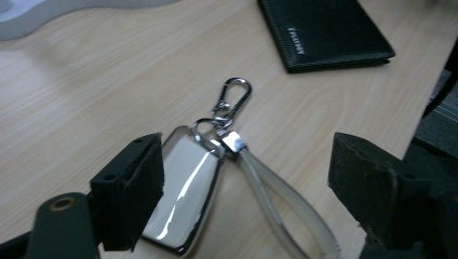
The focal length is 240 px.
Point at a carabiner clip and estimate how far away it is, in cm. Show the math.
Pixel: (223, 114)
Edges: (219, 97), (238, 108)
Apparent span = √((238 - 219)² + (108 - 97)²) = 22 px
True span ≈ 1.6 cm
Distance = focal length · true span / apparent span = 240 · 1.6 / 22 = 17.5 cm
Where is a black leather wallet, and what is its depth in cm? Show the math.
Pixel: (328, 37)
Edges: (272, 36), (382, 36)
Apparent span = 382 - 272 = 110 px
True span ≈ 10.1 cm
Distance = focal length · true span / apparent span = 240 · 10.1 / 110 = 22.0 cm
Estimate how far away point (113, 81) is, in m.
0.178
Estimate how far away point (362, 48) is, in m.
0.201
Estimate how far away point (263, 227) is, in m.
0.128
